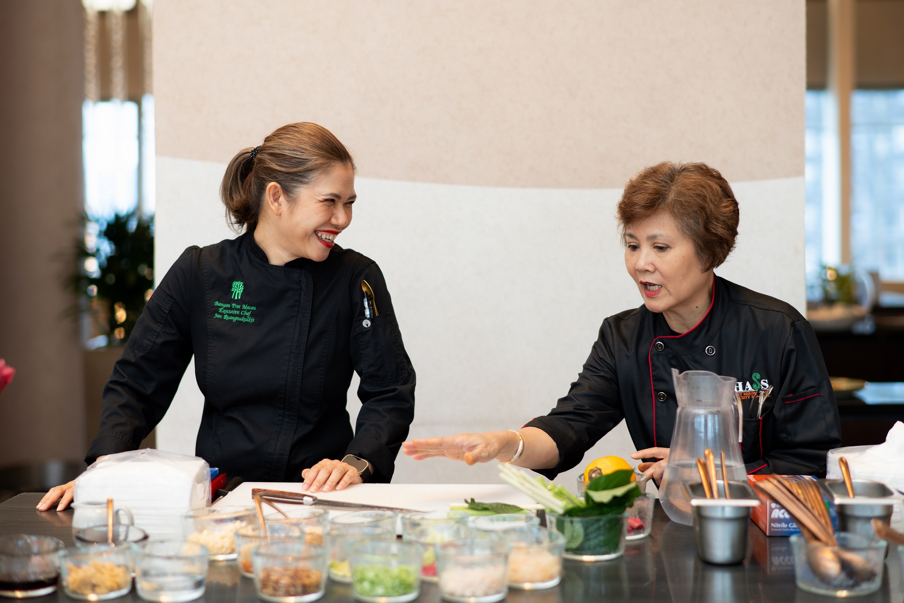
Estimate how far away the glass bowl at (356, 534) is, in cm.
117.5
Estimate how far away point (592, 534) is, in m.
1.241
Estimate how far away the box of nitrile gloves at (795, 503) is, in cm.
134.9
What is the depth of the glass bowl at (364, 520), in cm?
125.8
